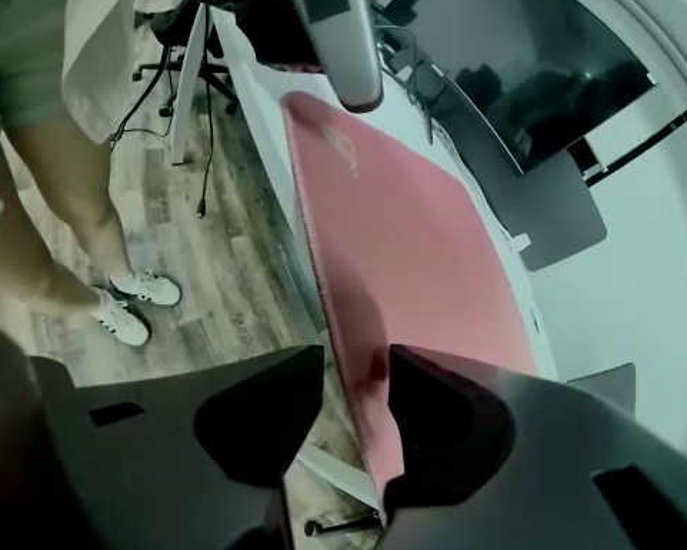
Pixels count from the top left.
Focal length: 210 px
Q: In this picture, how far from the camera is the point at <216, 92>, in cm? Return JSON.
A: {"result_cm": 93.3}
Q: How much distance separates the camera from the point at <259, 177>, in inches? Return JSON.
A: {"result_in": 38.7}
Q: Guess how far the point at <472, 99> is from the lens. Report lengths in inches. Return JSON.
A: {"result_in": 12.2}
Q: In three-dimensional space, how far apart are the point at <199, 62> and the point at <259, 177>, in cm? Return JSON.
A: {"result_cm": 61.9}
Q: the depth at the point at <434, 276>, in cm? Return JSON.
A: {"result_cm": 17.6}
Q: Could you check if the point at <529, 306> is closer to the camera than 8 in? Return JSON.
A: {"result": false}
